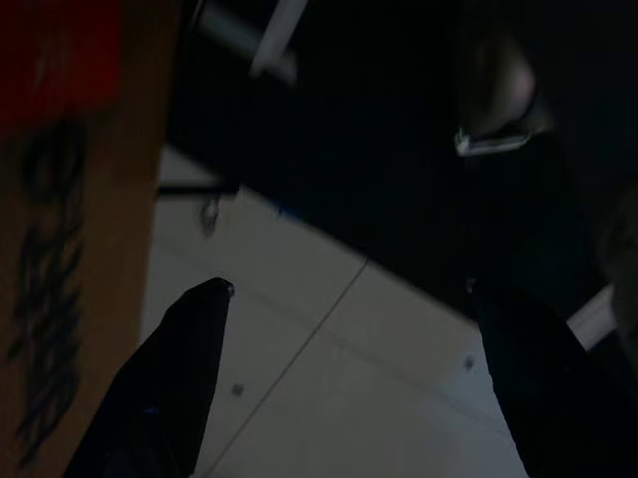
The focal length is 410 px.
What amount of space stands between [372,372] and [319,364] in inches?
4.61

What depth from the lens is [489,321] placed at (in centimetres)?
9.5

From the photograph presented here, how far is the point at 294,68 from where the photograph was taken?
599 millimetres

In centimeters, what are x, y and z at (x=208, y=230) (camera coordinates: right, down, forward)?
(-22.8, -1.2, 79.4)

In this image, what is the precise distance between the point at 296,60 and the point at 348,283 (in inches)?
16.43

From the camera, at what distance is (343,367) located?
0.888 metres

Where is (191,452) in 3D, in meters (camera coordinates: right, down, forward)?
(-0.026, 0.042, 0.078)

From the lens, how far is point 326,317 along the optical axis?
0.843m

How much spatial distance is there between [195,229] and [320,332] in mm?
334

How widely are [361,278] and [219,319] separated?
69.6 cm

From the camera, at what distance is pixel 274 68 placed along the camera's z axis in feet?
1.972

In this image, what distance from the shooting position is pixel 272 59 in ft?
1.948

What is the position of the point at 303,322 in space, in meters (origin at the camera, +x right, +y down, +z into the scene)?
(-0.045, 0.182, 0.859)

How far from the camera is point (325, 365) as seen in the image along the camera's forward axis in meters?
0.894

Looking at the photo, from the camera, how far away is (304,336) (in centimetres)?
87.3

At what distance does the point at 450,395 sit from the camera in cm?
87.7
